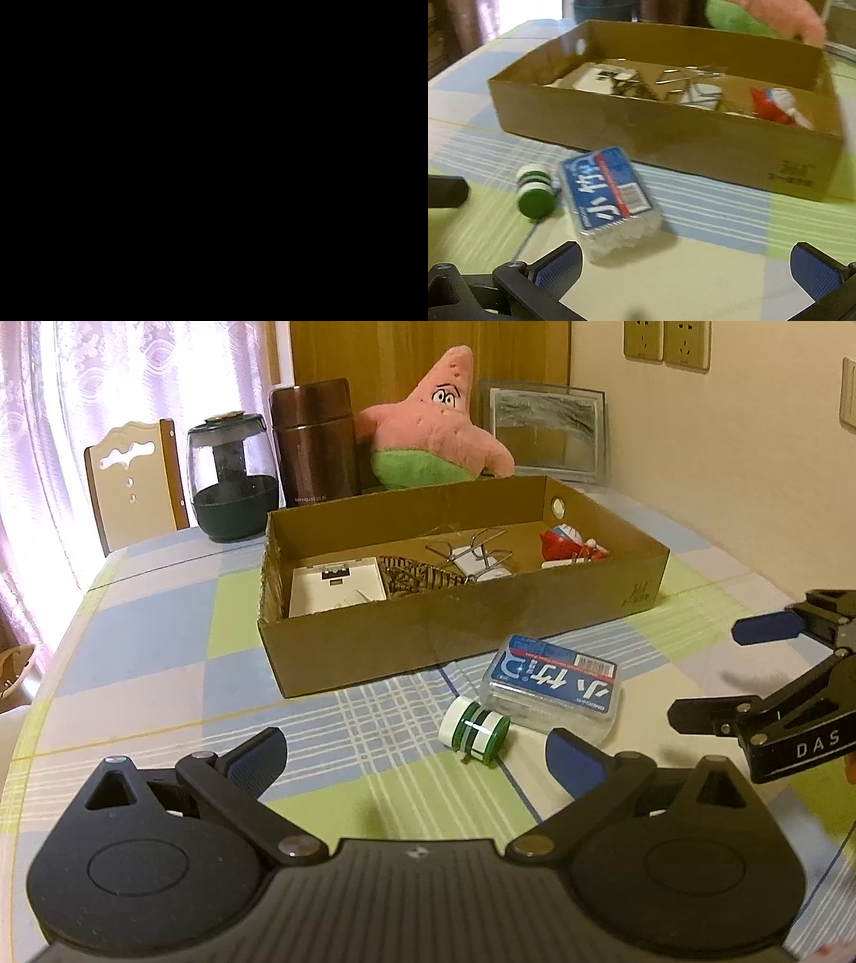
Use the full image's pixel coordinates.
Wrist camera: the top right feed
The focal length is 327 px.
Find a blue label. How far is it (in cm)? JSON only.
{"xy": [607, 194], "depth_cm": 21.6}
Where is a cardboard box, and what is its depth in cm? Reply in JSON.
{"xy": [670, 144], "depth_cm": 26.2}
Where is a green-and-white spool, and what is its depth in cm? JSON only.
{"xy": [536, 190], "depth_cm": 22.4}
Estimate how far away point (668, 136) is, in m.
0.258
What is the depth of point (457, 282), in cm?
6.7
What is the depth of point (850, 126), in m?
0.354
